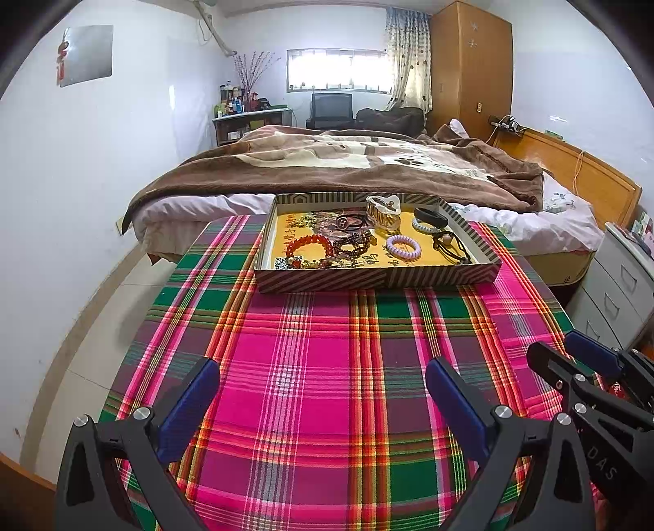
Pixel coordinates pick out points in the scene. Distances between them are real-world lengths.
How far are the point at (287,368) and the point at (532,317) from each other? Answer in a sentence.
Between the point at (287,368) and the point at (532,317), the distance is 31.5 centimeters.

How far from the camera would you say the point at (295,362) is? Answer in a sentence.
Looking through the camera, the point at (295,362) is about 22.0 centimeters away.

How far is the point at (199,397) from where the picture was taken? Answer in a sentence.
From where the picture was taken, the point at (199,397) is about 8.4 centimeters away.

What distance is the point at (174,201) from the camera at? Answer in a sentence.
The distance from the camera to the point at (174,201) is 58.6 centimeters.

Give an estimate of the distance between the point at (402,137) and the point at (174,201). Answer in a sentence.
Taking depth into account, the point at (402,137) and the point at (174,201) are 175.1 centimeters apart.

